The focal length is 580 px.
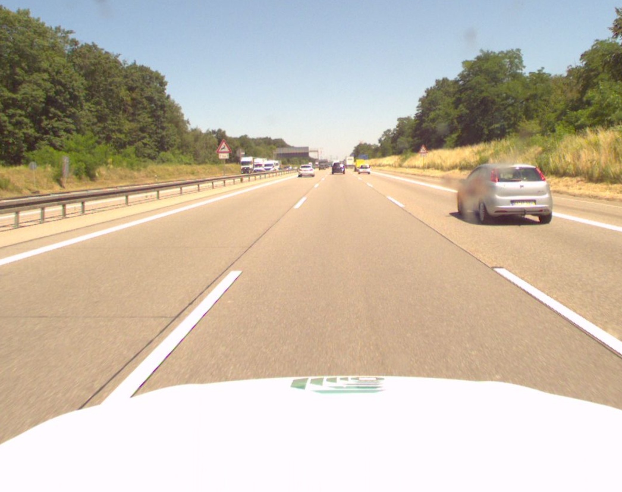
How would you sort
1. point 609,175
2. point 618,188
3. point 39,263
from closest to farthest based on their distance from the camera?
point 39,263 < point 618,188 < point 609,175

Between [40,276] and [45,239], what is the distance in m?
4.72

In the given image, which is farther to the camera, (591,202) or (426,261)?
(591,202)

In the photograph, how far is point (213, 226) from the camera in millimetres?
14321

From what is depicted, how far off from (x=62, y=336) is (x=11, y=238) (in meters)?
8.60

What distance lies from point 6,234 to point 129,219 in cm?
344

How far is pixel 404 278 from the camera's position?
7.61m

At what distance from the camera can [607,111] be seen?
43.7 meters

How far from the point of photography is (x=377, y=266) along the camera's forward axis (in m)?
8.55

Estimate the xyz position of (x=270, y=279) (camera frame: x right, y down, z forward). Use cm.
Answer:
(-52, 40, 773)

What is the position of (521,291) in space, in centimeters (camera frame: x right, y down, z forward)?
(245, 49, 676)

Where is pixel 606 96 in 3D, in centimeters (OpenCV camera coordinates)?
(2358, -1168, 4391)

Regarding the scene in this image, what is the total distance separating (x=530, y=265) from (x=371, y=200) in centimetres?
1465

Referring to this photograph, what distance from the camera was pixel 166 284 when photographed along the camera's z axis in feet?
24.6

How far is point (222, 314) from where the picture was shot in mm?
6132

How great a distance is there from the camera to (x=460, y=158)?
2344 inches

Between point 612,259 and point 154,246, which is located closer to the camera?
point 612,259

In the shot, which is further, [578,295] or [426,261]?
[426,261]

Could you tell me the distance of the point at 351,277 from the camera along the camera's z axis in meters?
7.79

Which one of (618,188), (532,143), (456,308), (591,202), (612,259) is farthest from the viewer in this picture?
(532,143)

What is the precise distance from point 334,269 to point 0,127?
77.0 metres

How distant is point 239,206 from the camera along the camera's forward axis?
21.1 m

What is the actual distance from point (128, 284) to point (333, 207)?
41.5 ft
